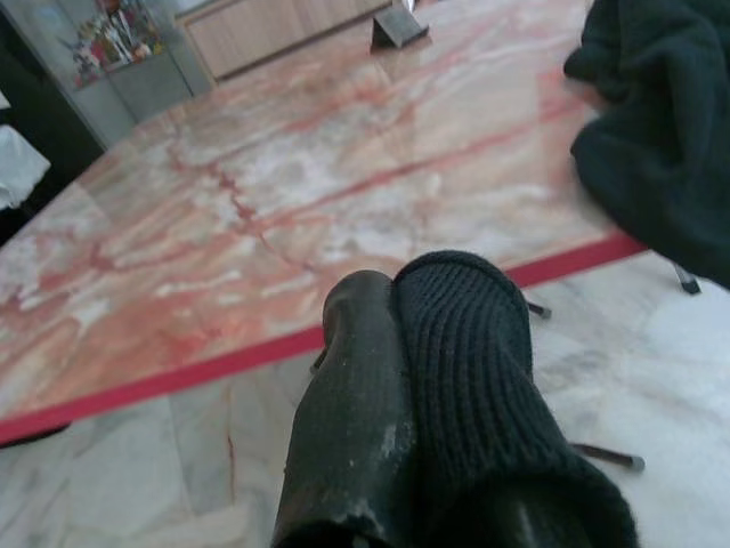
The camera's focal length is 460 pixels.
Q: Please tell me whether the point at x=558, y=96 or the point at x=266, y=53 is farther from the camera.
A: the point at x=266, y=53
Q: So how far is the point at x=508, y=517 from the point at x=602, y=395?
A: approx. 1.021 m
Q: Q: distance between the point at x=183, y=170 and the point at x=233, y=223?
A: approx. 0.237 m
